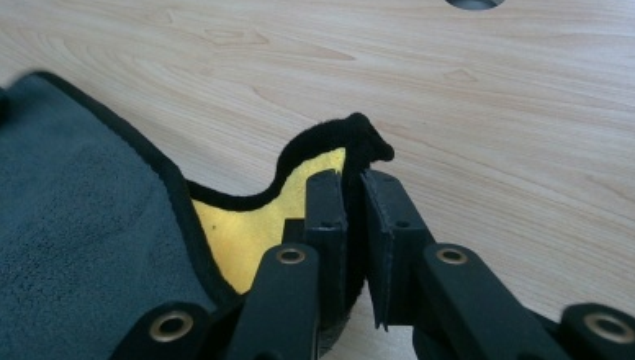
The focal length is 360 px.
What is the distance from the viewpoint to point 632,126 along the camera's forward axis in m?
0.199

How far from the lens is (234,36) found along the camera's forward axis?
0.286m

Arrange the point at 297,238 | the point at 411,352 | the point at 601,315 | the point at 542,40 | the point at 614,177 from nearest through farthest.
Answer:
the point at 601,315
the point at 297,238
the point at 411,352
the point at 614,177
the point at 542,40

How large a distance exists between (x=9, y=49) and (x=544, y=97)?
432mm

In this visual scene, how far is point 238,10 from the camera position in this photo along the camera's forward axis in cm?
30.6

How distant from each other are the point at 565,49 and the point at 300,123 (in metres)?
0.185

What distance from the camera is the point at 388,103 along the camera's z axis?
229mm

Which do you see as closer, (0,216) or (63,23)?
(0,216)

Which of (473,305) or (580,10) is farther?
(580,10)

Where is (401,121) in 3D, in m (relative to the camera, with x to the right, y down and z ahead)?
(0.052, -0.036, 0.220)

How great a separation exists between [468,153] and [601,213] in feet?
0.226

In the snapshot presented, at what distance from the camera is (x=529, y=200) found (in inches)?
7.21

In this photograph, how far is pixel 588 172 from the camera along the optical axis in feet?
0.614

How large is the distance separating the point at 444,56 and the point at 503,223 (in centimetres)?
12.8

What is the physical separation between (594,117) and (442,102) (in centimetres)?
8.6

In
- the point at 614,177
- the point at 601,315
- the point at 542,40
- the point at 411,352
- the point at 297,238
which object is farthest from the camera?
the point at 542,40

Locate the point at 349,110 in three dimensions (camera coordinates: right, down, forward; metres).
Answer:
(0.021, -0.045, 0.230)

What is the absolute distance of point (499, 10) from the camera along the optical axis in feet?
0.872

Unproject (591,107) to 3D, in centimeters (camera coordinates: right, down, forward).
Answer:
(16.4, -4.3, 20.9)

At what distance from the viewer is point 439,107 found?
22.3 cm

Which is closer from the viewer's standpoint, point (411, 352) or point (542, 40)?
point (411, 352)

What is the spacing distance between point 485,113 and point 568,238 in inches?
3.33

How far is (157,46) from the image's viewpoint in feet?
0.956
